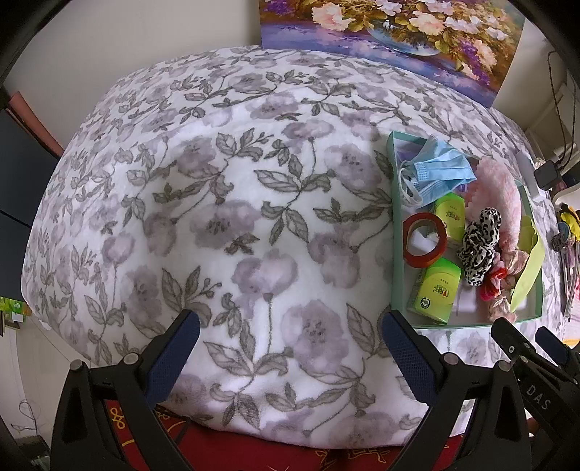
camera to the spot at pixel (370, 205) longer than camera to the spot at pixel (417, 93)? Return a boolean.
false
camera to the spot at pixel (215, 336) longer than camera to the spot at pixel (310, 218)? Return a boolean.
false
How far does the spot at pixel (417, 93) sit from the spot at pixel (215, 336)? I need it in cm. Number only.
52.2
Tell me how far it is between the spot at pixel (209, 433) and the spot at pixel (336, 282). I need it in cm. Number only.
21.9
